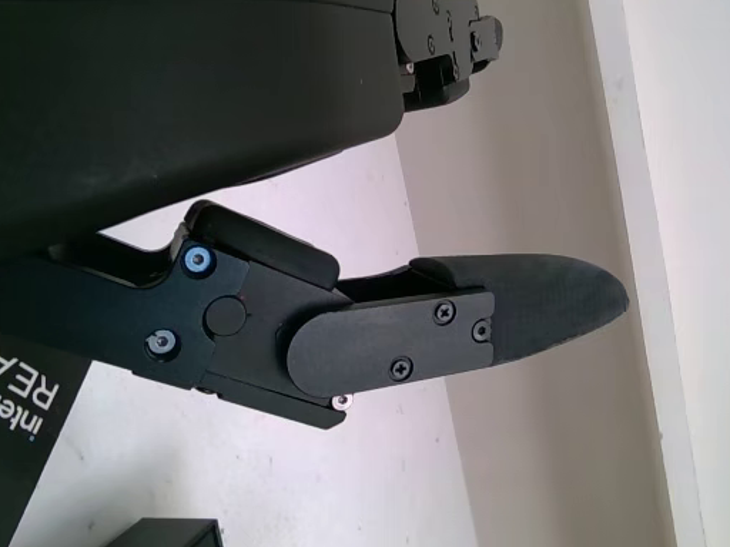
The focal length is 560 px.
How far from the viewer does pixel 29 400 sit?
0.400 feet

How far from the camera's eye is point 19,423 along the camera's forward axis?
0.389 feet

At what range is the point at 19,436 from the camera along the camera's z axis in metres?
0.12

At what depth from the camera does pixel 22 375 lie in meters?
0.12

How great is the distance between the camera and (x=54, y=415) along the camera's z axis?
12.8 centimetres

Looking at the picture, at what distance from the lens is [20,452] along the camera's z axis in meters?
0.12
